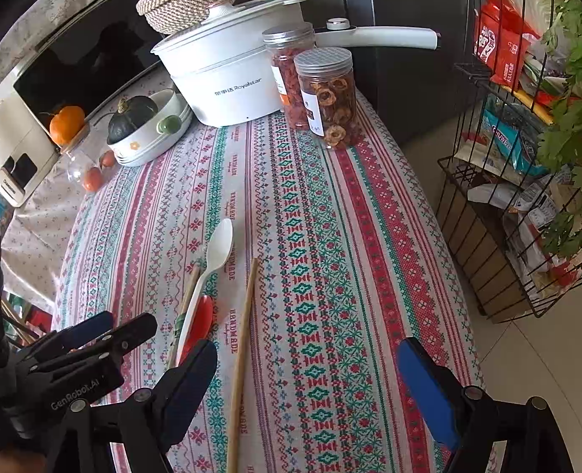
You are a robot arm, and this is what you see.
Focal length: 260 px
What distance is the white pot at pixel (223,82) from the camera at, in cm? The white pot at pixel (223,82) is at a depth of 29.2 centimeters.
What's the z-distance of the lone wooden chopstick at pixel (240,371) from the camera, in cm? From the look of it, the lone wooden chopstick at pixel (240,371) is 19.0 centimeters from the camera.
Give the 3D distance separating pixel (431,137) and the white pot at pixel (223,82). I need it in cm. From pixel (431,137) to the white pot at pixel (223,82) it is 66.3 centimeters.
whether pixel (188,200) is farther from the viewer than pixel (391,302) yes
Depth estimate for pixel (492,229), please. I need it in cm. Pixel (492,229) has a depth from the camera of 29.9 centimeters.
So how far away from us is the squash at pixel (139,120) in this picture, in cm? The z-distance from the camera to the squash at pixel (139,120) is 34.5 centimeters.
I'd like the distance from the camera to pixel (251,203). I need it in cm. Seen from the camera, pixel (251,203) lies at a depth of 28.6 centimeters.
Of pixel (491,96) and pixel (431,137), which one is farther from the camera? Between pixel (431,137) and pixel (491,96), the object deeper in the scene is pixel (431,137).
